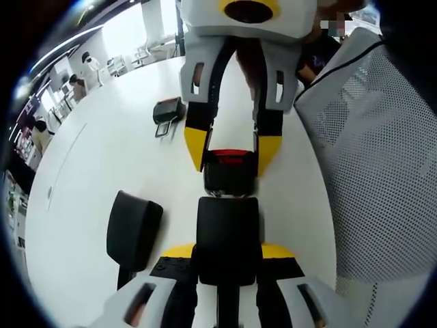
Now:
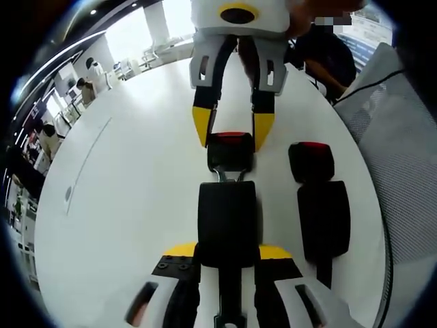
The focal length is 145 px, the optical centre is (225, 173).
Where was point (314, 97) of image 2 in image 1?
hidden
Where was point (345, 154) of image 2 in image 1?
[289, 161]
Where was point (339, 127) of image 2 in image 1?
[291, 127]
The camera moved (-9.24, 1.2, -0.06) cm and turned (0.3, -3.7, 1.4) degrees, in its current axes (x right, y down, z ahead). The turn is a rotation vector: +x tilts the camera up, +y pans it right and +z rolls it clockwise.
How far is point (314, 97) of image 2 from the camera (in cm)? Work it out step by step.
In image 1: hidden, so can't triangulate
Depth by eye ≈ 23.8 cm
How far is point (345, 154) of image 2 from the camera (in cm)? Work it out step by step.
In image 1: (289, 161)
Lens distortion: too large to triangulate
Depth by eye ≈ 15.9 cm
